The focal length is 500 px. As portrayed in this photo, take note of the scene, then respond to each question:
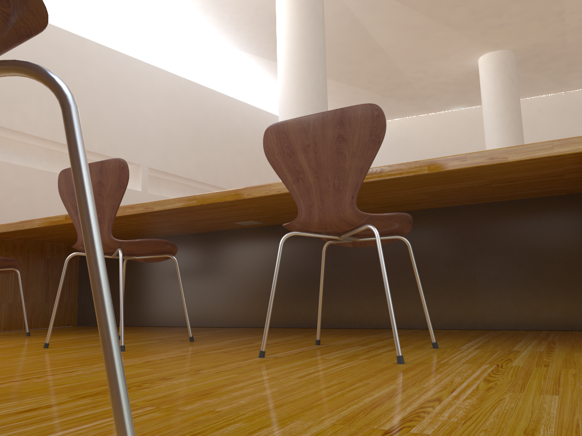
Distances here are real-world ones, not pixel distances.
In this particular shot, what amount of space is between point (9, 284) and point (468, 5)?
15.9 feet

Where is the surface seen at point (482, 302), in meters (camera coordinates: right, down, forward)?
(0.84, 0.37, 2.21)

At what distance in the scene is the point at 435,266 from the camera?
7.64 ft

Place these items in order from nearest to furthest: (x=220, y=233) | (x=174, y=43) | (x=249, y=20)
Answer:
(x=220, y=233)
(x=249, y=20)
(x=174, y=43)

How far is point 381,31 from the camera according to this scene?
18.5 feet

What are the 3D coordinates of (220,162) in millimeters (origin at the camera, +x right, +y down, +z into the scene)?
(-849, -670, 6096)

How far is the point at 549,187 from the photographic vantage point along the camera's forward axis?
194cm

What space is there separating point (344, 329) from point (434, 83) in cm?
541

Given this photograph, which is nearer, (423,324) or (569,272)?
(569,272)

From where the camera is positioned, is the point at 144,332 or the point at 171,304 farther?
the point at 171,304

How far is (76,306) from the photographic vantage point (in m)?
3.48

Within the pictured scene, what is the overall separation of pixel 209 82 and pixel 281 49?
2155 mm

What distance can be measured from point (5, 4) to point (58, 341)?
85.0 inches

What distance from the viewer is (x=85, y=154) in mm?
374

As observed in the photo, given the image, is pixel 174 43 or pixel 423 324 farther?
pixel 174 43

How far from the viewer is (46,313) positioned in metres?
3.29

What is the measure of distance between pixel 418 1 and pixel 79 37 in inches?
128

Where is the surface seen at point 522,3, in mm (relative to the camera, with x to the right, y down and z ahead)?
(2360, -2186, 5135)

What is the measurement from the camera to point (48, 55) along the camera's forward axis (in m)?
4.15

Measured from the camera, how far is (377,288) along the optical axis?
8.05 feet

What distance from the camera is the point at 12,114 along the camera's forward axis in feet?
12.6

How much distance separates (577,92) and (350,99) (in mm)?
3191

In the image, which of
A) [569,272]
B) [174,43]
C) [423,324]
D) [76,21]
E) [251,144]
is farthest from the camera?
[251,144]
